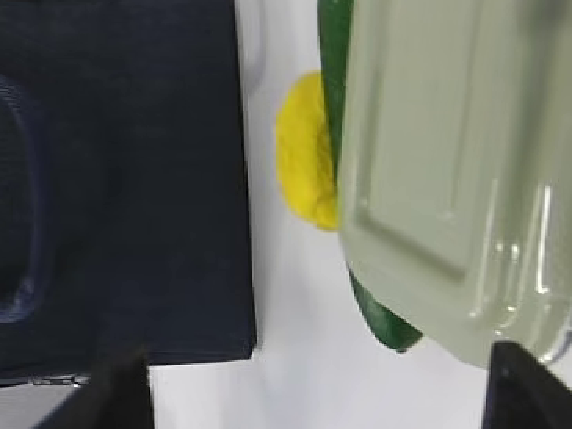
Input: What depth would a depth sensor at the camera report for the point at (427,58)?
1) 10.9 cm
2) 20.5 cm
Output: 2) 20.5 cm
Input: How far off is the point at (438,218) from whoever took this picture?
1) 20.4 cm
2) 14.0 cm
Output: 1) 20.4 cm
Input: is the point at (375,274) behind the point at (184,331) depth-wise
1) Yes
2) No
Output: 2) No
